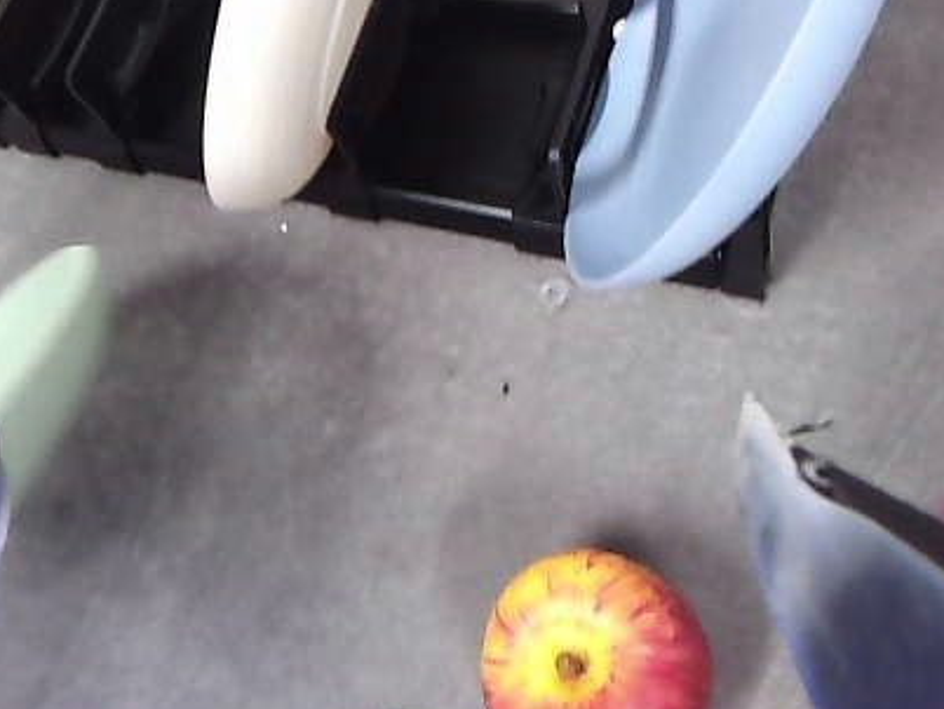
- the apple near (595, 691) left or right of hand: Right
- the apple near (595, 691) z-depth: 6.4 centimeters
